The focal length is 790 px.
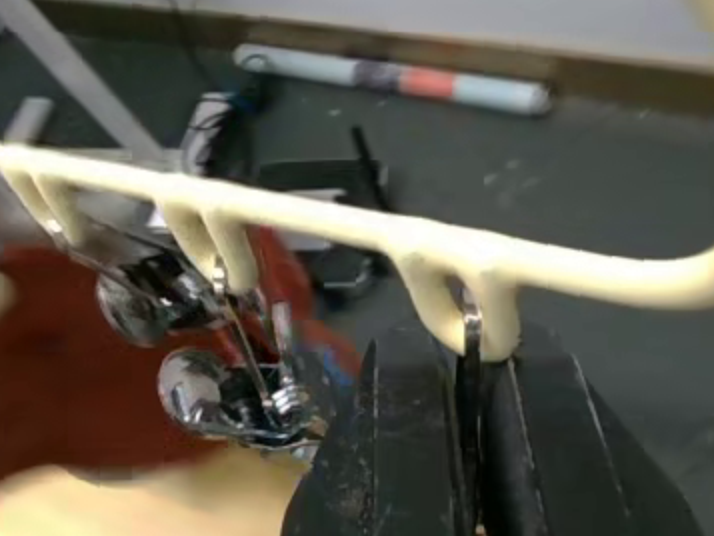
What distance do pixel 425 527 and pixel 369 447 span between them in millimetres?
10

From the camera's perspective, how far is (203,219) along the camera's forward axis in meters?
0.100

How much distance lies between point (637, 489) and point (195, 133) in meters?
1.402

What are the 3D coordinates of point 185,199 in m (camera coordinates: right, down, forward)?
(-0.021, -0.009, 0.099)

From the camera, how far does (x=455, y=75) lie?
47.49 inches

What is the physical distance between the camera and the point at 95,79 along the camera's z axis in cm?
123.1

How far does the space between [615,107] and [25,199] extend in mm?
1127

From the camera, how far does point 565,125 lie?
3.738 ft

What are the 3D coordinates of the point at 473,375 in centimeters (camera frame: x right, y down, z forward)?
(1.2, 1.1, 8.3)

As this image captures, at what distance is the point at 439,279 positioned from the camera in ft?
0.274

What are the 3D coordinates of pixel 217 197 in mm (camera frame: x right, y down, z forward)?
(-17, -9, 98)

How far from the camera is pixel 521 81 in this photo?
1178 millimetres

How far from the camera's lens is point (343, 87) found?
4.355ft

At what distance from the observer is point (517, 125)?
1.168 meters

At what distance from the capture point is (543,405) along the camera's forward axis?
75mm
